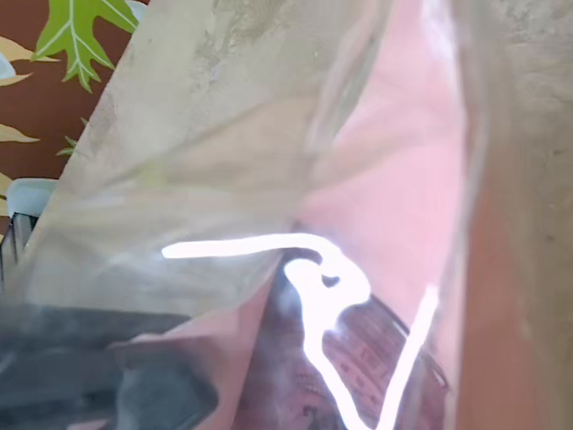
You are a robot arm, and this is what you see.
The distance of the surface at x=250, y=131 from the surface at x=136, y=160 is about 132 mm.
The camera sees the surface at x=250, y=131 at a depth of 252 mm.
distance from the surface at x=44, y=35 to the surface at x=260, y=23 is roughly 262 mm
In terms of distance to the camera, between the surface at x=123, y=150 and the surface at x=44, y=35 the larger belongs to the surface at x=44, y=35.
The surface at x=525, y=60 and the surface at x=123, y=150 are 300 mm apart.
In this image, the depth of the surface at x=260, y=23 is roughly 276 mm.
